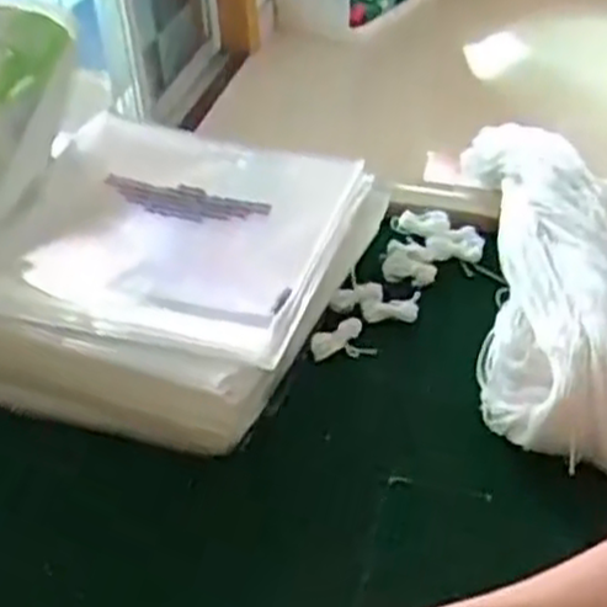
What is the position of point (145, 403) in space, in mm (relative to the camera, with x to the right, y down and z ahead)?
(-81, 51, 468)

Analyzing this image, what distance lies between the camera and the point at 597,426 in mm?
429

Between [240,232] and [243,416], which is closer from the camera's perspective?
[243,416]

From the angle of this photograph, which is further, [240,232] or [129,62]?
[129,62]

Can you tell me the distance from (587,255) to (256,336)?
0.601 ft

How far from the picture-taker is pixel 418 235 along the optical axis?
609 mm

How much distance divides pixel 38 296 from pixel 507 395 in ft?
0.867

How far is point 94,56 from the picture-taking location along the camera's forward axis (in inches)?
89.05

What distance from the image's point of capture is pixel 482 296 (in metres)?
0.566

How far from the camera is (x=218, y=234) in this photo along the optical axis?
56.4 cm

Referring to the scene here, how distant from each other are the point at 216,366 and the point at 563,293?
0.189m

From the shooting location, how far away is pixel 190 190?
0.611 meters

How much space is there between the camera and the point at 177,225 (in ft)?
1.876

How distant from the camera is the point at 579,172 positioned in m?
0.532

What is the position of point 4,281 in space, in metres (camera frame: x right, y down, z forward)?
(-0.172, -0.013, 0.521)

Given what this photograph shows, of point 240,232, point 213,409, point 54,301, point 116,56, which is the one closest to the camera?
point 213,409

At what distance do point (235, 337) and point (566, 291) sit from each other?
179mm

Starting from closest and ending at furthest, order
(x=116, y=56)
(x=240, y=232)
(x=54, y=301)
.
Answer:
(x=54, y=301)
(x=240, y=232)
(x=116, y=56)

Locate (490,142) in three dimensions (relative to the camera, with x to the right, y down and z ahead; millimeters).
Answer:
(138, -119, 653)

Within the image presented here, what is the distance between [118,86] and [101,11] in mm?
224

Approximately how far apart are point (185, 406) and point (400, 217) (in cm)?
22.8

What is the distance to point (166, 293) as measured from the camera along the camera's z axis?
51.5 cm

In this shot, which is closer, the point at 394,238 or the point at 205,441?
the point at 205,441
